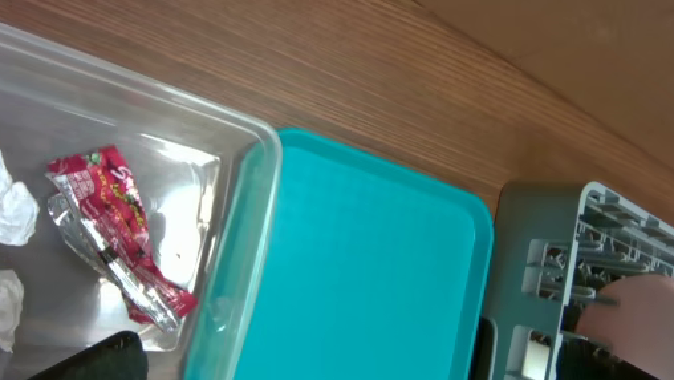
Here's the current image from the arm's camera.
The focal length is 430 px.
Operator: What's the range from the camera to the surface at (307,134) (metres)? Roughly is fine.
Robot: 0.39 metres
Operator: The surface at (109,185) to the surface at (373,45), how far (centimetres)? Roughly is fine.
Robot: 29 centimetres
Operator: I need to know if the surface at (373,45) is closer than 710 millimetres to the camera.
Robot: yes
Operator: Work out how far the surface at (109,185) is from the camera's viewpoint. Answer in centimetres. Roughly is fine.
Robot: 30 centimetres
